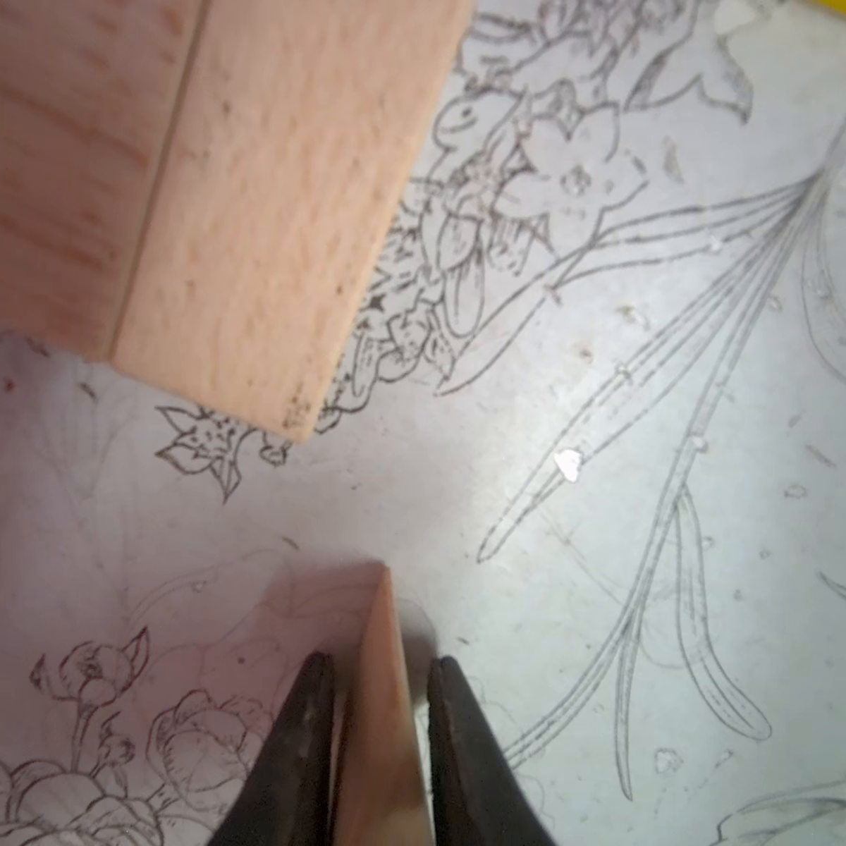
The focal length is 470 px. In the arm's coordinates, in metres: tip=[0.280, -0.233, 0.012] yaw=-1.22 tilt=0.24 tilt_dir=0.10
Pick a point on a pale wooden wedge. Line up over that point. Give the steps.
Pale wooden wedge: pixel (378, 732)
Going straight down, the gripper lands at: (383, 684)
Gap right in the image ≈ -0.002 m
Gap up in the image ≈ 0.006 m, ignoring height (the point only appears below the landing spot because of the viewpoint)
Image right, in the arm's axes = (cos(yaw), sin(yaw)) = (cos(-1.22), sin(-1.22)) = (0.344, -0.939)
Image up, in the arm's axes = (-sin(yaw), cos(yaw)) = (0.939, 0.344)
Move = gap right × image right + gap up × image up = -0.002 × (0.344, -0.939) + 0.006 × (0.939, 0.344) = (0.005, 0.004) m
Goal = tip + move = (0.280, -0.233) + (0.005, 0.004) = (0.285, -0.229) m
Distance to move = √(0.005² + 0.004²) = 0.006 m
Already lined up (within 0.02 m)? 0.006 < 0.02, so yes
